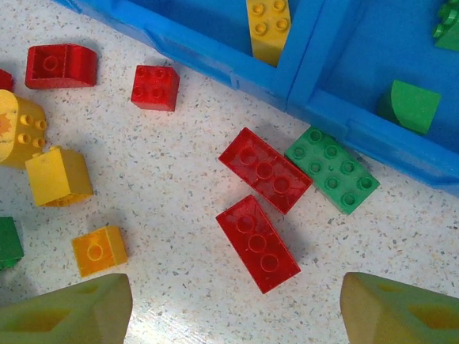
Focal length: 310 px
What's the along-axis gap between the gripper tips and the blue bin @ (214, 56)? Answer: 15.0cm in the pointing direction.
The red brick @ (257, 242) — left of the gripper or not? Answer yes or no. Answer: no
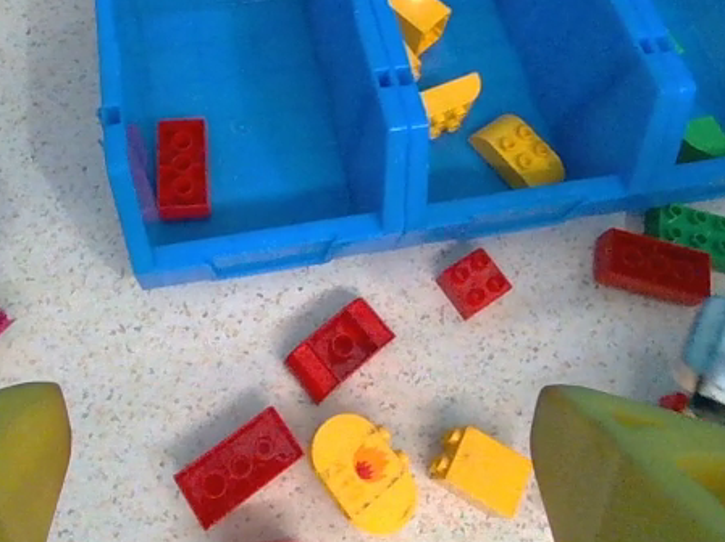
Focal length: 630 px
What's the along-axis gap between the gripper tips and the green brick @ (704, 137)? Answer: 32.6cm in the pointing direction.
The green brick @ (704, 137) — left of the gripper or not? Answer yes or no. Answer: no
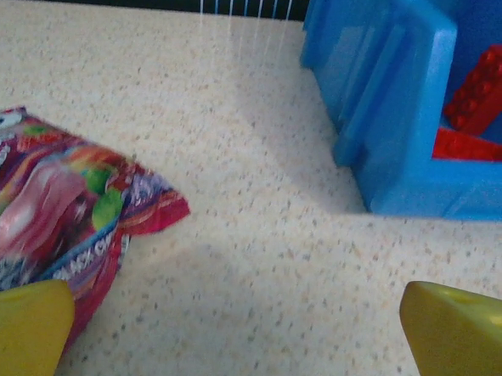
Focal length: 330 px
What's the along-axis gap between the gripper tips and the red bricks @ (476, 94)? Answer: 18.9cm in the pointing direction.
The purple snack packet @ (36, 205) — left of the gripper or not? Answer yes or no. Answer: yes
